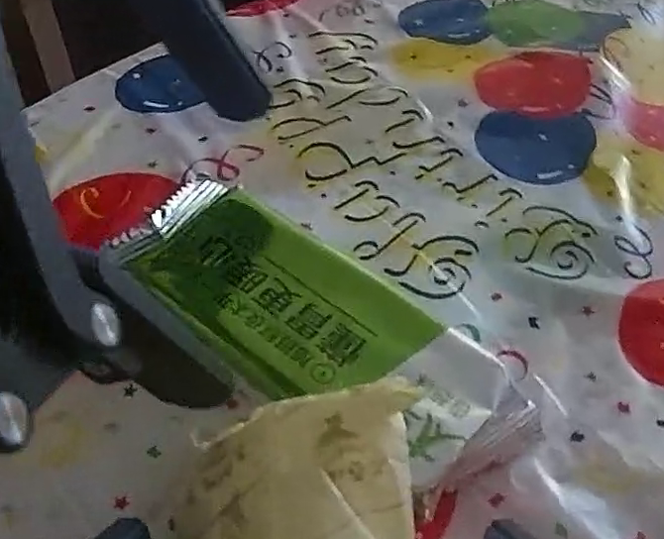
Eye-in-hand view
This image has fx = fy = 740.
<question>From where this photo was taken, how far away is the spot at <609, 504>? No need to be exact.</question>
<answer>approx. 19 centimetres</answer>
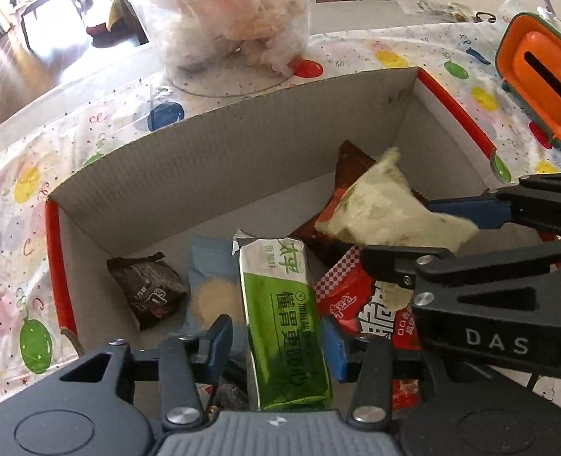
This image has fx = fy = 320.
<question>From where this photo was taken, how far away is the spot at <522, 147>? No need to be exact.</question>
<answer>approx. 32 centimetres</answer>
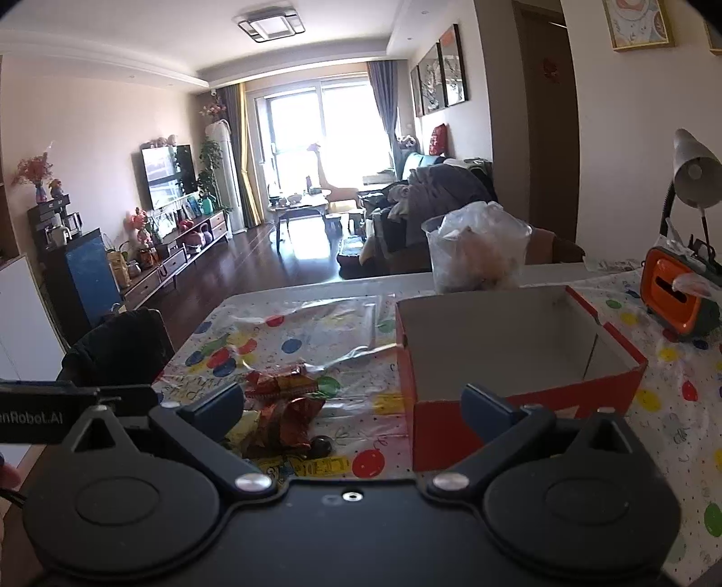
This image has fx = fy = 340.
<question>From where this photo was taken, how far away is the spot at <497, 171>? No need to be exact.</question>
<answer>approx. 204 centimetres</answer>
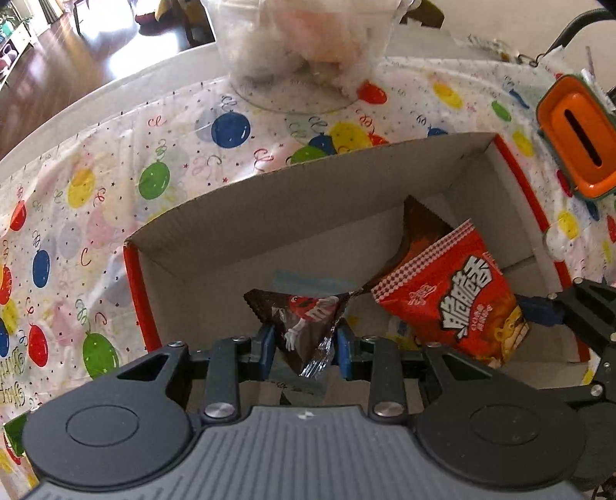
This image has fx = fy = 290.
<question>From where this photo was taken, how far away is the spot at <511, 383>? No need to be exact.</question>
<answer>approx. 6 centimetres</answer>
